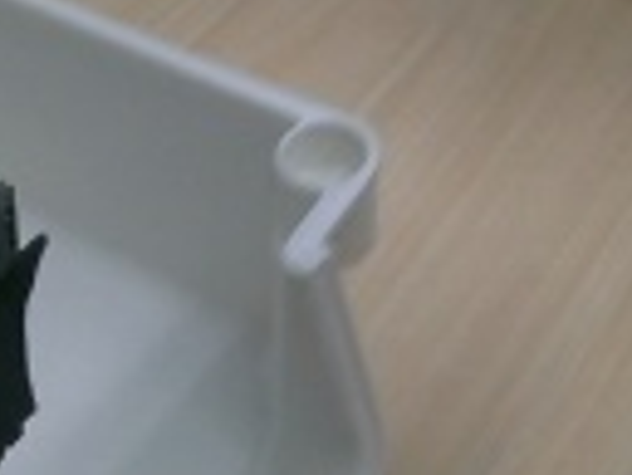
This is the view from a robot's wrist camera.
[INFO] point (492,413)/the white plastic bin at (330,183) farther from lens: point (492,413)
